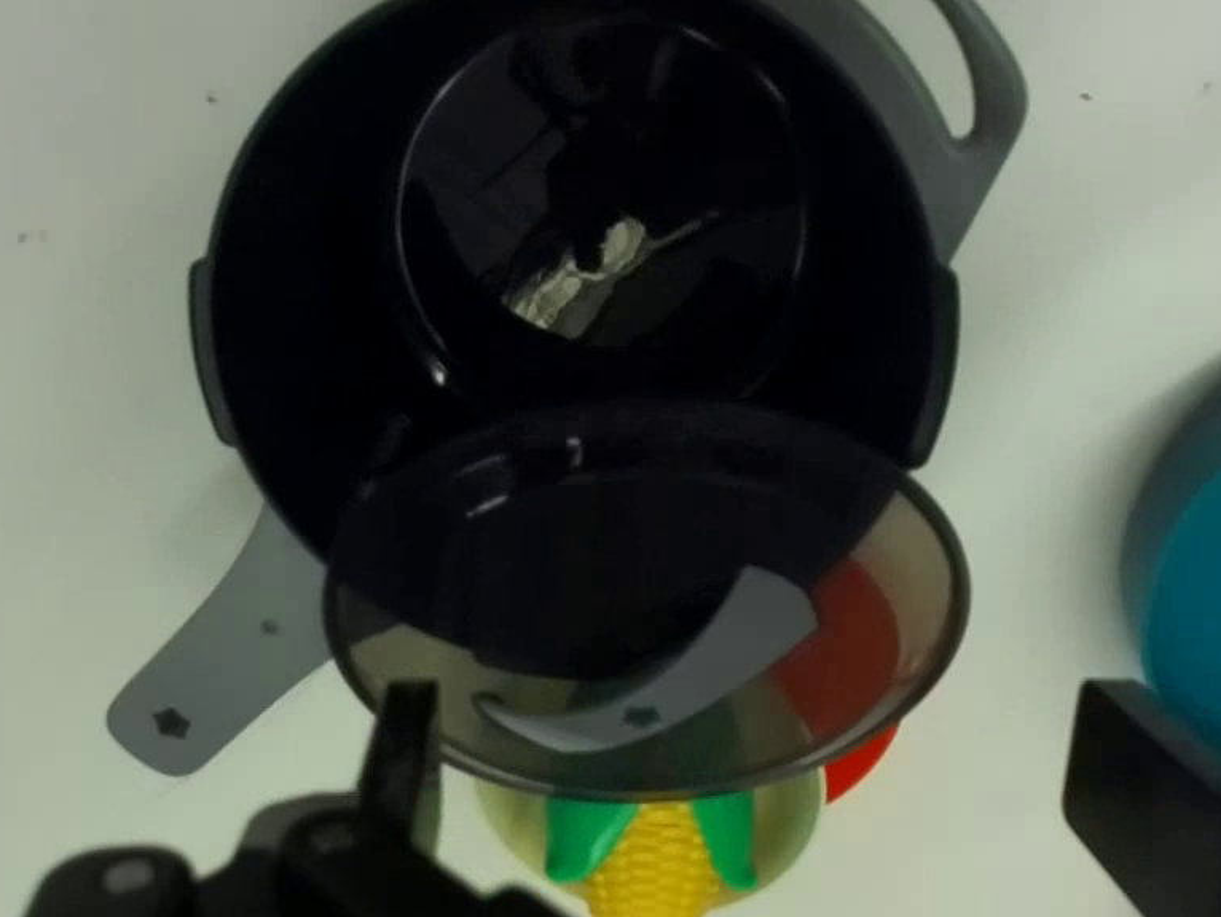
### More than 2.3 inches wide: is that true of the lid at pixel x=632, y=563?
yes

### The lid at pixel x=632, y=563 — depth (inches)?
Its depth is about 7.3 inches.

